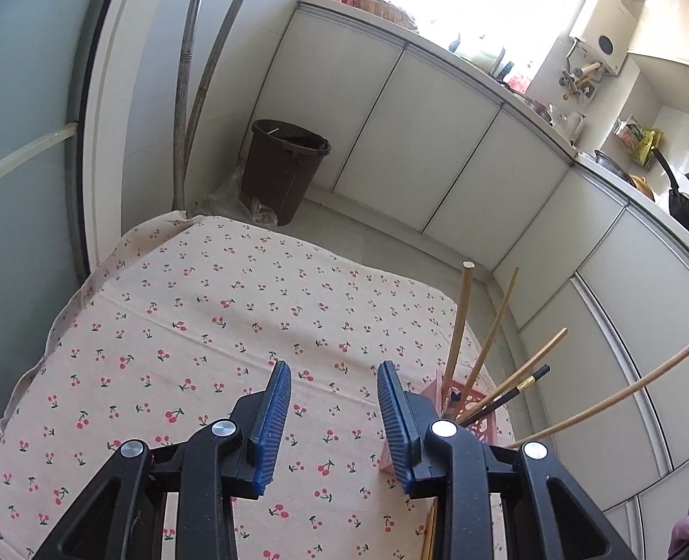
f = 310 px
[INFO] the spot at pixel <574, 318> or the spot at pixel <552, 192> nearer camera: the spot at pixel <574, 318>
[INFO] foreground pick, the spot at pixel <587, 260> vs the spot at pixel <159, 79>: the spot at pixel <159, 79>
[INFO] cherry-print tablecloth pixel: <216, 329>
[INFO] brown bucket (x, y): <284, 168>
